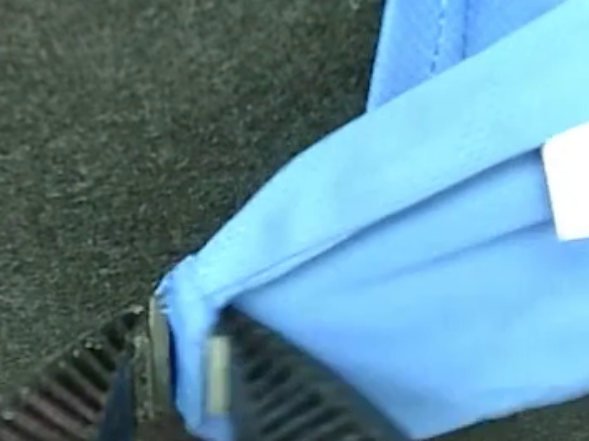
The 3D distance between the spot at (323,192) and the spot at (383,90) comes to 1.9 cm.
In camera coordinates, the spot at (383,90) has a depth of 12.3 cm.
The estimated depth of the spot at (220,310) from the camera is 12.8 cm.
